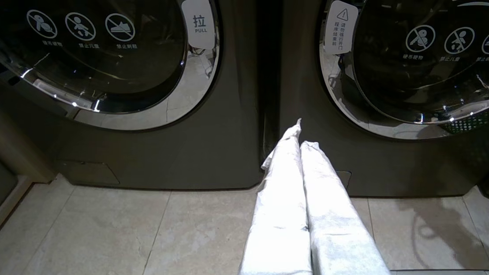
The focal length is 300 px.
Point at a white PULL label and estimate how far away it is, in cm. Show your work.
Position in the image: (344, 12)
Edges: (325, 25), (353, 30)
Span in the image = √((353 − 325)² + (30 − 25)²) = 28 px
Physical span ≈ 5.4 cm
Distance = focal length × physical span / span in the image = 300 × 5.4 / 28 = 57.9 cm
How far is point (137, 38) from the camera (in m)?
0.59
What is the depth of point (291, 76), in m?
0.66
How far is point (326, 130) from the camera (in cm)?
76.3
